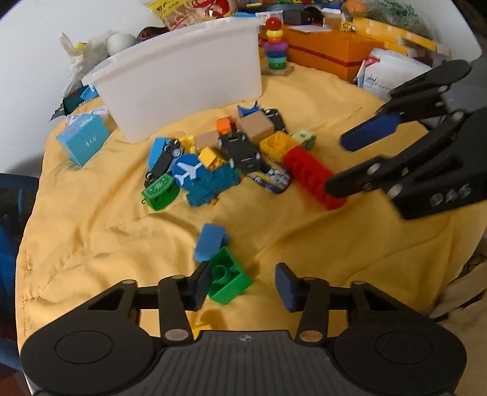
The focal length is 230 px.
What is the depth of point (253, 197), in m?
0.227
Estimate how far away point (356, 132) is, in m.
0.156
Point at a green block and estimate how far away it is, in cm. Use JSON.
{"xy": [163, 191], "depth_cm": 22.2}
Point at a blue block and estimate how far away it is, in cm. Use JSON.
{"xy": [213, 238], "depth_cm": 19.1}
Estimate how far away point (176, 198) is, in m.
0.241
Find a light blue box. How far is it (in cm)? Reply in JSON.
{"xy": [85, 136], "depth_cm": 31.6}
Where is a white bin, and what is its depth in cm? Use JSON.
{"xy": [180, 73], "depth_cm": 27.0}
